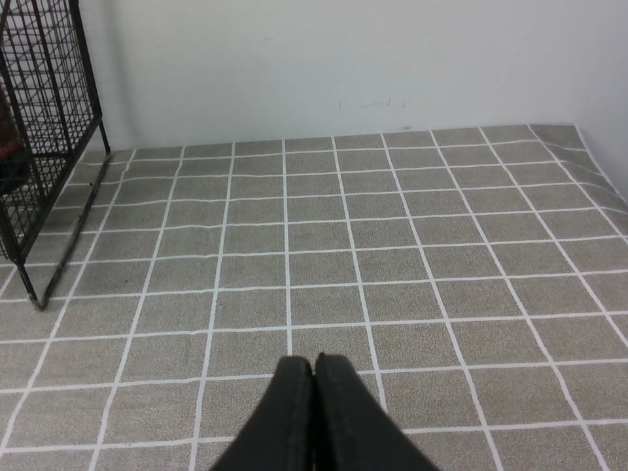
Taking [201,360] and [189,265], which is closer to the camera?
[201,360]

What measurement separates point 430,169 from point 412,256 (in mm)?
135

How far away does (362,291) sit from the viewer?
0.396m

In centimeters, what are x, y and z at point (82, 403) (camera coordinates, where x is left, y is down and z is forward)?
(12.7, 9.2, 32.0)

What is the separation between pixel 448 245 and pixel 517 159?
0.514ft

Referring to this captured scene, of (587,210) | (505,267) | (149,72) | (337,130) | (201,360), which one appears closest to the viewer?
(201,360)

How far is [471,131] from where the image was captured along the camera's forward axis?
0.594 metres

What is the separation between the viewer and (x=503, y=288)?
1.301ft

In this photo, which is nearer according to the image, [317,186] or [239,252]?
[239,252]

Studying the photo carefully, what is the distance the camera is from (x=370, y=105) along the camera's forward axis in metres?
0.582

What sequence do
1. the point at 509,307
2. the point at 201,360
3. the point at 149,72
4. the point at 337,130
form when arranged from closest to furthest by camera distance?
the point at 201,360
the point at 509,307
the point at 149,72
the point at 337,130

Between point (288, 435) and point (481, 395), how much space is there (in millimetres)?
262

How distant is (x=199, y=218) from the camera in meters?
0.475

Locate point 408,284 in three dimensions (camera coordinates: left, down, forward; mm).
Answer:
(-63, 33, 401)

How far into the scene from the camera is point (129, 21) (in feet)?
1.710

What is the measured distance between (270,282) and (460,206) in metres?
0.176

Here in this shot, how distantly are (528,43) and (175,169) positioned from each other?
344 millimetres

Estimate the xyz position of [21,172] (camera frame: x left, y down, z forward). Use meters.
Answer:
(0.213, -0.046, 0.429)

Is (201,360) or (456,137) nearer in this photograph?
(201,360)

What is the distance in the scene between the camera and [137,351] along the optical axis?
13.88 inches

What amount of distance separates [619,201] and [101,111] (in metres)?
0.458

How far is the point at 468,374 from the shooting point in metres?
0.333

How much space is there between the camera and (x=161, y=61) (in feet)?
1.785
